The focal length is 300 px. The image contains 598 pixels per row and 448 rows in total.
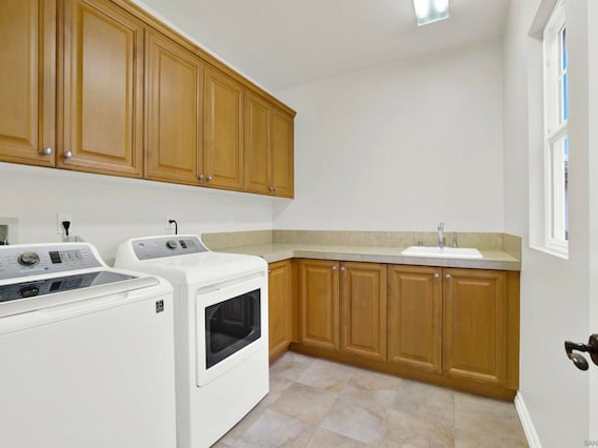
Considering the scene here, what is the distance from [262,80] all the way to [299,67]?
1.58 ft

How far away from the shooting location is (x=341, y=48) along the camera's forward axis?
8.51ft

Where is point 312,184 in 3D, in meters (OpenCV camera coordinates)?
(0.14, -0.42, 3.23)

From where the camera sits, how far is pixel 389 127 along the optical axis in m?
2.85

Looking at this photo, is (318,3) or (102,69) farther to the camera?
(318,3)

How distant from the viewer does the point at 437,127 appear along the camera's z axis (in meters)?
2.65

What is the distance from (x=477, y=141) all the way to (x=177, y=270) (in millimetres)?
2501

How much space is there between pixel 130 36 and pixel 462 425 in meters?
2.90

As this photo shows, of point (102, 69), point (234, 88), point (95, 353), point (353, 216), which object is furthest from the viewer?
point (353, 216)

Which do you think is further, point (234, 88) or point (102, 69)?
point (234, 88)

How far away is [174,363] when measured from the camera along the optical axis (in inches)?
53.9

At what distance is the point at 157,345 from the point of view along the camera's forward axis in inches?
49.3

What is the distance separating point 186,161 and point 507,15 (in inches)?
98.7

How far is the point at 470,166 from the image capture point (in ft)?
8.31

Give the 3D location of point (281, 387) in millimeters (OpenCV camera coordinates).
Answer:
(-123, 1164, 2143)

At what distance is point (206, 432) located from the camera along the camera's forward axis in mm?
1526

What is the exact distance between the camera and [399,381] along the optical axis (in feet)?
7.34

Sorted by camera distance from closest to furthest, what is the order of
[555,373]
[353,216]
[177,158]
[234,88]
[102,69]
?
1. [555,373]
2. [102,69]
3. [177,158]
4. [234,88]
5. [353,216]

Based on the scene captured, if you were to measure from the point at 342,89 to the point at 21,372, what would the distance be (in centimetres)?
309

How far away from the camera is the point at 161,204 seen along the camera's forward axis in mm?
2215

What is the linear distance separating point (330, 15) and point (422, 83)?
1.07 meters

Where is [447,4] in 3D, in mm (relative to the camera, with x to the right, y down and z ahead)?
(1023, -1508, 2064)

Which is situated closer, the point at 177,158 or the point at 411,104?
the point at 177,158
